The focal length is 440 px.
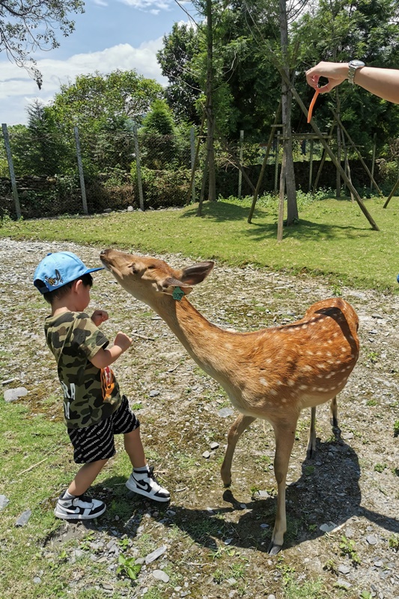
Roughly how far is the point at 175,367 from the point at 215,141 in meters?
16.9

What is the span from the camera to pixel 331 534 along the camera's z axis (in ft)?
9.22

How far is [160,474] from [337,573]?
1.38 meters

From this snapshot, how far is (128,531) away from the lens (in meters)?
2.86

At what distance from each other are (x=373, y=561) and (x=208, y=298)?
474 centimetres

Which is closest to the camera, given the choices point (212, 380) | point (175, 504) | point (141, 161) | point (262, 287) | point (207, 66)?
point (175, 504)

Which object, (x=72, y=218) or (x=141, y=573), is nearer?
(x=141, y=573)

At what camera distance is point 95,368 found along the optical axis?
2746 mm

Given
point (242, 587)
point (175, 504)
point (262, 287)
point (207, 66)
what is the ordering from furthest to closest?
1. point (207, 66)
2. point (262, 287)
3. point (175, 504)
4. point (242, 587)

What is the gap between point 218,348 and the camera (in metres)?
2.87

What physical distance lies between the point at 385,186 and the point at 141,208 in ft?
44.5

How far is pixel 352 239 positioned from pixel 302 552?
8661 millimetres

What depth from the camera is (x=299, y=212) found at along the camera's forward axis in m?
15.2

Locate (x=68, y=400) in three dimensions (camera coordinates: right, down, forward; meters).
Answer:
(-0.81, 0.62, 2.73)

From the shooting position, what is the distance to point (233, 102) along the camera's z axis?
22.5 m

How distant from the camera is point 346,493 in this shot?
315 centimetres

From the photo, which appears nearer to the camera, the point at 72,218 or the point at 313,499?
the point at 313,499

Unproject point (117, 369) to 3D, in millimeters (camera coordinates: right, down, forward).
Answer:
(-904, 776, 4902)

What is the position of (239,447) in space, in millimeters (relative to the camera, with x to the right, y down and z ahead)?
(326, 1216, 3637)

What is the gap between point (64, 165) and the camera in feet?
54.4

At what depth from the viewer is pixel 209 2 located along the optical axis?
1373 cm

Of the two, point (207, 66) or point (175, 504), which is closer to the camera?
point (175, 504)

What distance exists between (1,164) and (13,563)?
16.4m
